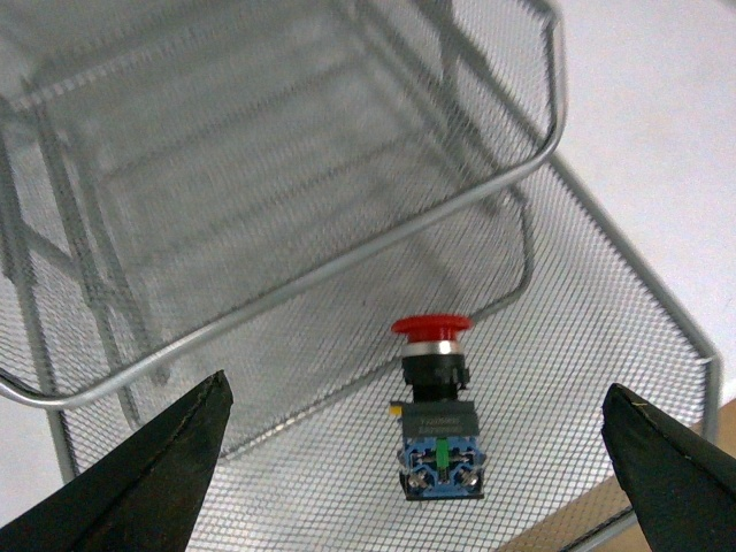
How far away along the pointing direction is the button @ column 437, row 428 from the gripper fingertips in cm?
Roughly 6.1 cm.
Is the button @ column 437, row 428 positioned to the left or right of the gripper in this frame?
Right.
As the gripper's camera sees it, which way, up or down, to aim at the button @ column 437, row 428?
Down.
